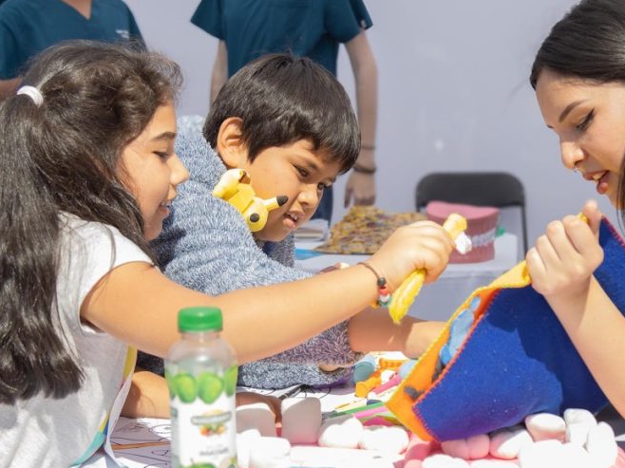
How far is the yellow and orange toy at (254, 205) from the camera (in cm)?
150.6
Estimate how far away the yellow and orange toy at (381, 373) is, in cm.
147.4
